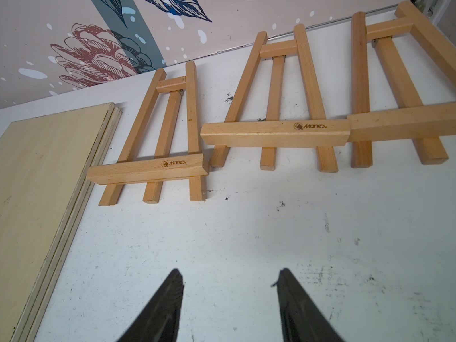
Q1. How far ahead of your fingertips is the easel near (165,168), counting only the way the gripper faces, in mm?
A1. ~173 mm.

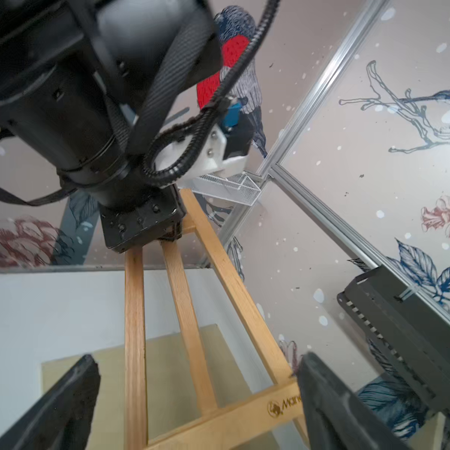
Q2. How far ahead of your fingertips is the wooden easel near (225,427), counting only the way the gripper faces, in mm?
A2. ~41 mm.

